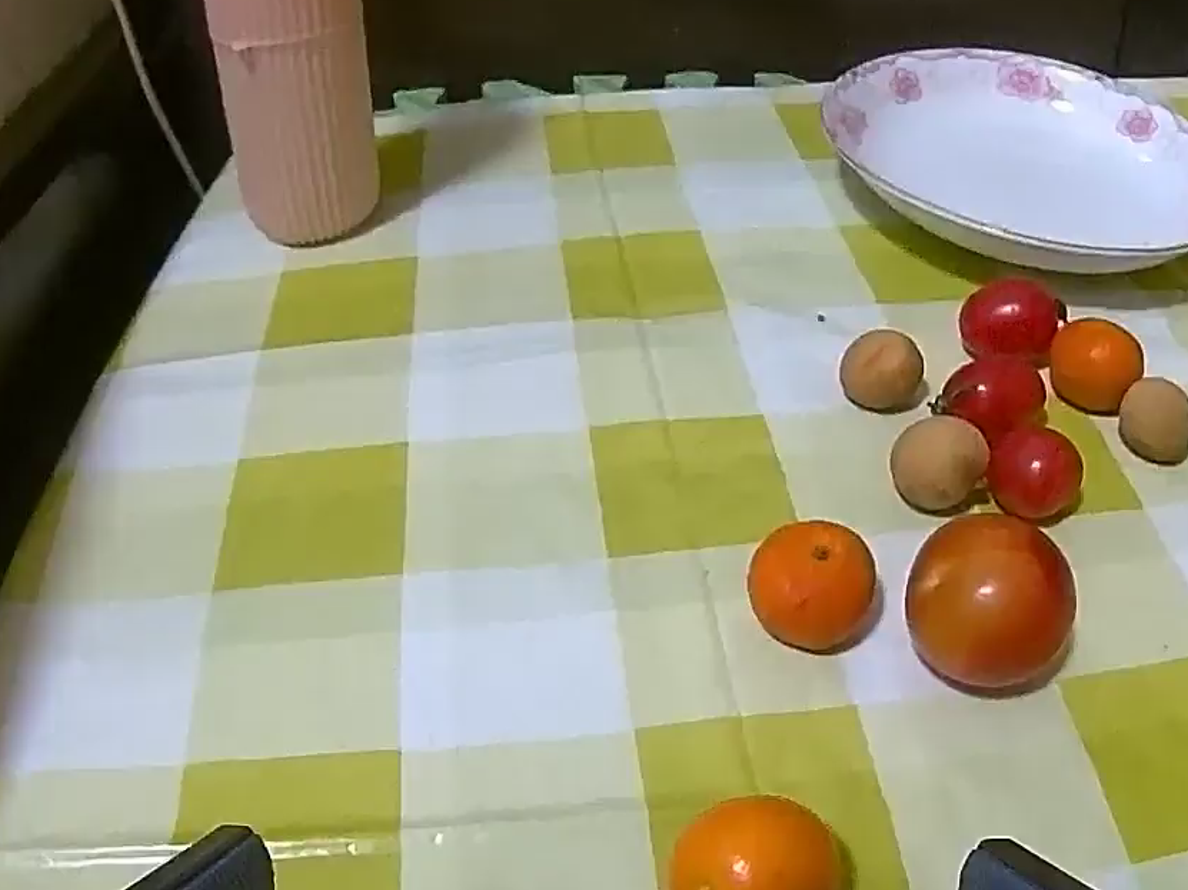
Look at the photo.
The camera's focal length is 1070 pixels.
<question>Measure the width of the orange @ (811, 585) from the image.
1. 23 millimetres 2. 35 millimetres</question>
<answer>2. 35 millimetres</answer>
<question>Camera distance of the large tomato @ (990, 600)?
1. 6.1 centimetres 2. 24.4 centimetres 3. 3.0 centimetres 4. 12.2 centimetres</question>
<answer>2. 24.4 centimetres</answer>
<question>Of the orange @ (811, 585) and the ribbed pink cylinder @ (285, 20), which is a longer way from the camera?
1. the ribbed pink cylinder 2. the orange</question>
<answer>1. the ribbed pink cylinder</answer>
